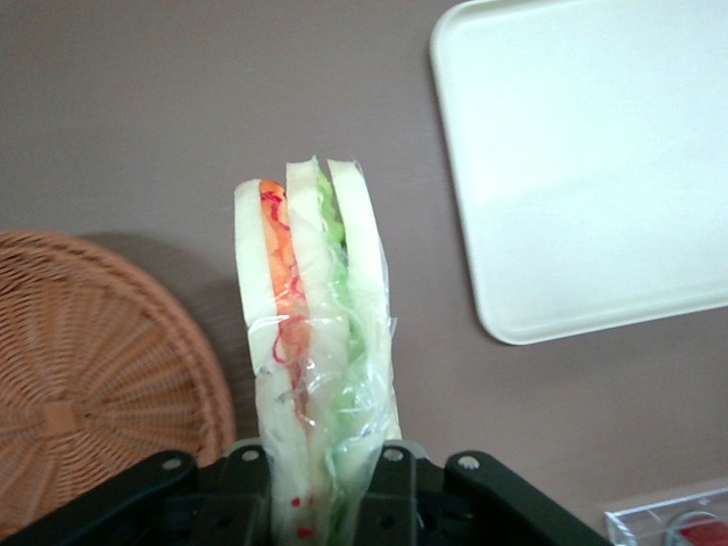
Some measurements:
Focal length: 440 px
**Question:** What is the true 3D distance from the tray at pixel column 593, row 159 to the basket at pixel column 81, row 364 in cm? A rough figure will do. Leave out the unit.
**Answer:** 43

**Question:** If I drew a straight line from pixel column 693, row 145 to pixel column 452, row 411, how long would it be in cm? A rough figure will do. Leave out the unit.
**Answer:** 29

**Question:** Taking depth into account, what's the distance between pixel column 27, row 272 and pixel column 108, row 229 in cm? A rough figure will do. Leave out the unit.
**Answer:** 6

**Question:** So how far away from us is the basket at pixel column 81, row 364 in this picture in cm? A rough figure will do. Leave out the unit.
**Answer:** 34

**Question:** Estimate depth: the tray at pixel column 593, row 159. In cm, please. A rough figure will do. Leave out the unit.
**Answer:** 35

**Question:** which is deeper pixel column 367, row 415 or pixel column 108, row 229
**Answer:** pixel column 108, row 229

